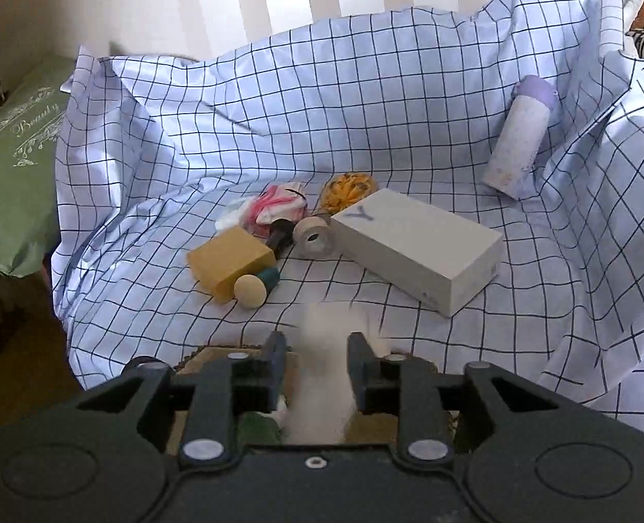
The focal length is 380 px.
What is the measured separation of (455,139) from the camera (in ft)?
1.86

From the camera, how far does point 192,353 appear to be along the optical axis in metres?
0.38

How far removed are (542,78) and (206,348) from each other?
0.56m

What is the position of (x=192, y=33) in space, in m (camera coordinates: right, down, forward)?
(-0.248, -0.436, 0.612)

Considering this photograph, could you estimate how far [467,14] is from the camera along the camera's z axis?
0.51 meters

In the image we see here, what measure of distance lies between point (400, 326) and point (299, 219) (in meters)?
0.23

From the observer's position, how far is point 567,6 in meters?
0.41

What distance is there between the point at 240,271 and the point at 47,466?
39.4cm

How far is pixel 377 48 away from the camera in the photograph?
0.53m

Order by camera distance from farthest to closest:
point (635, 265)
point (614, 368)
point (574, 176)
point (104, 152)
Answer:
1. point (104, 152)
2. point (574, 176)
3. point (635, 265)
4. point (614, 368)

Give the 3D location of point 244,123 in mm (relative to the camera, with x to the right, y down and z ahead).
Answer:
(-135, -240, 629)

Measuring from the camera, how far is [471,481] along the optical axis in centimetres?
4.8

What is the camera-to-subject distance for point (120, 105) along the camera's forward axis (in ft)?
1.93

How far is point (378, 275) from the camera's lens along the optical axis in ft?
1.42

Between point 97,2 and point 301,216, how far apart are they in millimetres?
673

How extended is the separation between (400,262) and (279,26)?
491 millimetres

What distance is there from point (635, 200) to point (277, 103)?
547 millimetres

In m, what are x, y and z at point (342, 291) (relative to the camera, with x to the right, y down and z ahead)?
(0.022, 0.033, 0.422)

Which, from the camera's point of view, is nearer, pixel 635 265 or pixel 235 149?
pixel 635 265

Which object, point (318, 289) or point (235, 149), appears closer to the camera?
point (318, 289)

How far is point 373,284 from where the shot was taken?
420 mm

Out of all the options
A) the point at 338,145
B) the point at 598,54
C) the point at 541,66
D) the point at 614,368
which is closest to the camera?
the point at 614,368

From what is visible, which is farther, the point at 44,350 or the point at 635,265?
the point at 44,350
